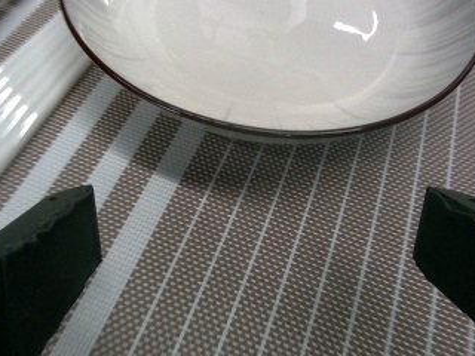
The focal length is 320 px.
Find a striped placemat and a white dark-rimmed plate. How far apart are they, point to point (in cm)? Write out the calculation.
Striped placemat: pixel (259, 233), depth ~ 12.0 cm
White dark-rimmed plate: pixel (267, 68), depth ~ 14.9 cm
Offset across the image ~ 7.1 cm
Depth offset = 14.9 - 12.0 = 2.9 cm
Straight-line distance = sqrt(offset across the image**2 + depth offset**2) = sqrt(7.1**2 + 2.9**2) = 7.7 cm
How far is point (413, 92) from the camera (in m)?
0.126
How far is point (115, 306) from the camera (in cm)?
10.7
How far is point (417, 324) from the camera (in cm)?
10.8
